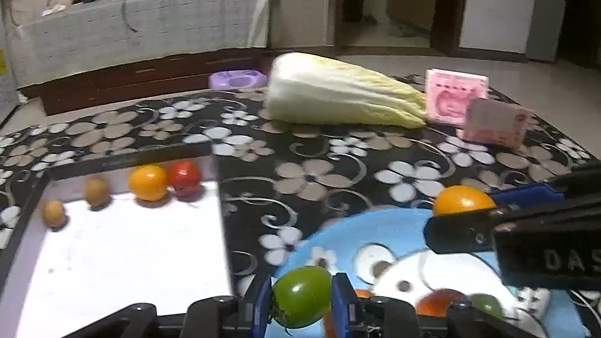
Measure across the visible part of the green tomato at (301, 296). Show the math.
True span ≈ 2.7 cm
Endpoints: (301, 267), (301, 327)
Span in the image = 327 - 267 = 60 px
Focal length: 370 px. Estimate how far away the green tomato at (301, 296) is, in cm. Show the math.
Distance = focal length * true span / span in the image = 370 * 2.7 / 60 = 16.7 cm
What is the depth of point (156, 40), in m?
1.52
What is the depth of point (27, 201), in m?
0.26
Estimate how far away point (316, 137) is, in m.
0.44
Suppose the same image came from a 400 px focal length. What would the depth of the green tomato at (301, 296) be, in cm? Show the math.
Distance = focal length * true span / span in the image = 400 * 2.7 / 60 = 18.0 cm
